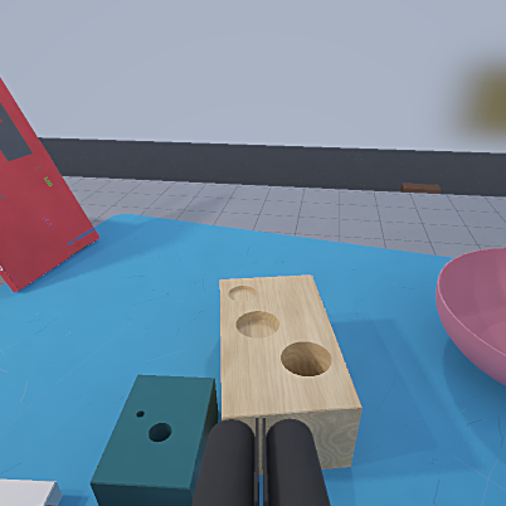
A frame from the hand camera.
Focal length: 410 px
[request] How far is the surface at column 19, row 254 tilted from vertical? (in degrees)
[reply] 25°.
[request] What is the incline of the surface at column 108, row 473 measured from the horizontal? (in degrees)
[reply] 0°.
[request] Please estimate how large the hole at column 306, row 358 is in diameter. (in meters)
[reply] 0.027 meters.
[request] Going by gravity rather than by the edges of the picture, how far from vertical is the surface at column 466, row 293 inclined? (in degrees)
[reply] 47°.
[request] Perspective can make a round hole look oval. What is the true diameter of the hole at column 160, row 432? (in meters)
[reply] 0.011 meters.
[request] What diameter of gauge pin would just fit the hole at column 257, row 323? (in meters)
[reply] 0.026 meters.
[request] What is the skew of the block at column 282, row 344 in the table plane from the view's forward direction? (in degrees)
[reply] 4°.
